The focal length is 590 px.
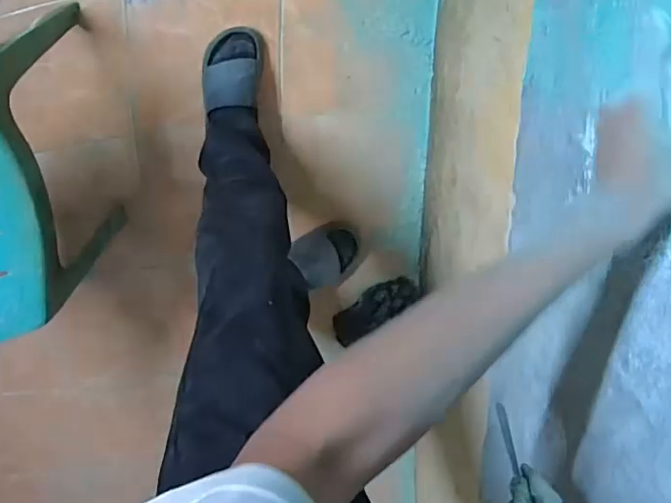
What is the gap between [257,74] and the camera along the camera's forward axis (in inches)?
41.31

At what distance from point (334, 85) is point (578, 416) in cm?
79.0

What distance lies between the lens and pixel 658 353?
1.370 feet

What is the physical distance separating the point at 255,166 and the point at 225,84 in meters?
0.27

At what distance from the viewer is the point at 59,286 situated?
848 millimetres

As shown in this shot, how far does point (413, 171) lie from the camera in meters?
1.22

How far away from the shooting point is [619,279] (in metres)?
0.47

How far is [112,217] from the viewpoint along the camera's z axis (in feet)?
3.81

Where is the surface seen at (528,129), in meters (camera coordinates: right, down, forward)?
(0.223, -0.151, 0.668)

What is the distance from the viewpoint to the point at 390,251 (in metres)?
1.31

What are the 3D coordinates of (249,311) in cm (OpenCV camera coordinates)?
(-9.1, 6.0, 61.0)

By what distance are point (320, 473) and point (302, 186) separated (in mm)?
956

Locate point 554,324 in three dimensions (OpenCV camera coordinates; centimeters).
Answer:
(24.6, 8.1, 62.5)

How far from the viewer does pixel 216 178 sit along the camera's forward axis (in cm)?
87.9

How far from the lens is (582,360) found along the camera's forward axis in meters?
0.56
